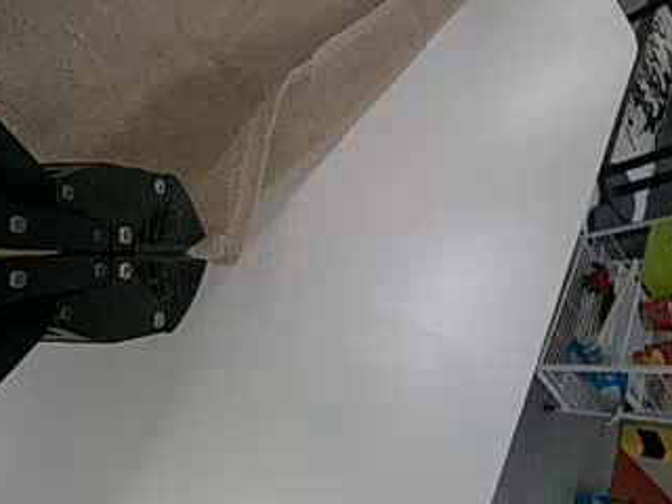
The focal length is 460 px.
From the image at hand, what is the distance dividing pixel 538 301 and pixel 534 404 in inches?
54.95

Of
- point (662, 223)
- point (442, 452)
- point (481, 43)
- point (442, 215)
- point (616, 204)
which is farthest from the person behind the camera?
point (616, 204)

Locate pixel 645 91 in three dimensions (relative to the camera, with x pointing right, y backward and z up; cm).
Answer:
(205.3, -289.2, 106.6)

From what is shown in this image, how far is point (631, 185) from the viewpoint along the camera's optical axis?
89.25 inches

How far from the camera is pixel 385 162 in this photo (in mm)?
391

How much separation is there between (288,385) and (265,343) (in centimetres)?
3.2

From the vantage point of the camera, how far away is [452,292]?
15.93 inches

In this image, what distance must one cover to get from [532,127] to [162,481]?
51.0cm

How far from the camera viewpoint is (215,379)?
0.28 metres

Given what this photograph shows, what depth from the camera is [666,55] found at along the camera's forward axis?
3253mm

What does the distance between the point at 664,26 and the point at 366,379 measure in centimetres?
433.1

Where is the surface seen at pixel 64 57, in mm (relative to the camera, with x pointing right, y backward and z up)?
(-152, -261, 109)

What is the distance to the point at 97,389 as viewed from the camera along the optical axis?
0.814 feet

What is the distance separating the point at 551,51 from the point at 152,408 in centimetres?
62.4

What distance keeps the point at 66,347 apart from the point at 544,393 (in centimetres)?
181.1

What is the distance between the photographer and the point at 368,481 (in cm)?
32.4

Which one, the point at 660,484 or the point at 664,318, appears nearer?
the point at 664,318

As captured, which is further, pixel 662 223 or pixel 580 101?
pixel 662 223

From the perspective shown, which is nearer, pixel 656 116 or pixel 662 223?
pixel 662 223

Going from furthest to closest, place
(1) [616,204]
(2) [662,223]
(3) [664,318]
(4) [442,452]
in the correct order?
(1) [616,204]
(2) [662,223]
(3) [664,318]
(4) [442,452]

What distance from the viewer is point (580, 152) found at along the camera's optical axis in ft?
1.91

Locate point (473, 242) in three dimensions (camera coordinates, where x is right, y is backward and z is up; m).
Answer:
(0.133, -0.433, 0.009)

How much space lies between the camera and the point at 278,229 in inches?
12.75
